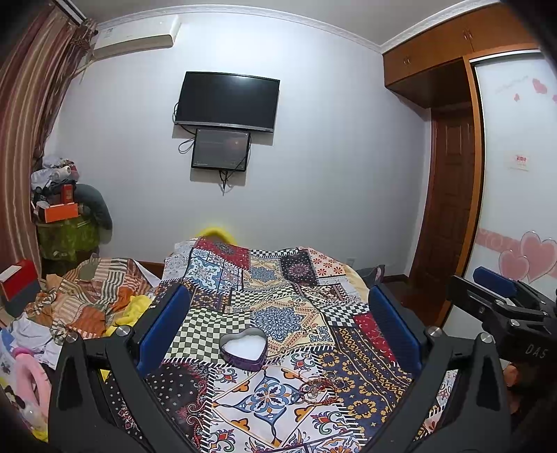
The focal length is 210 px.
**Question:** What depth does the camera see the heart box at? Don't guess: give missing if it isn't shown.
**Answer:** About 1.2 feet

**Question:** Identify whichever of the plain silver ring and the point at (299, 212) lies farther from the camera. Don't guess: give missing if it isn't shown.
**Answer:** missing

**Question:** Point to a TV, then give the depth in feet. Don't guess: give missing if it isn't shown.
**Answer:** (227, 101), 4.4 feet

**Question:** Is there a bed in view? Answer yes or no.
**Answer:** Yes

